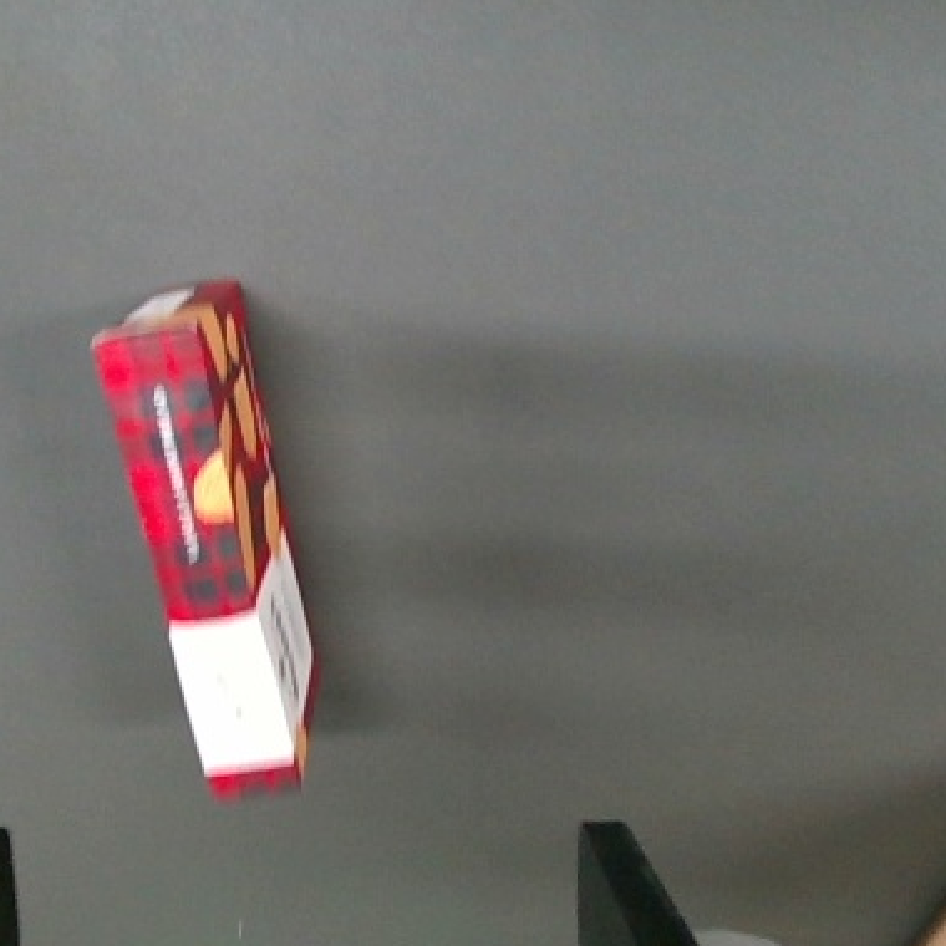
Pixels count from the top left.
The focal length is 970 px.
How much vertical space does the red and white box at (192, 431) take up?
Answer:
10.5 cm
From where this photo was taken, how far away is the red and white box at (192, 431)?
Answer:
37.1 cm
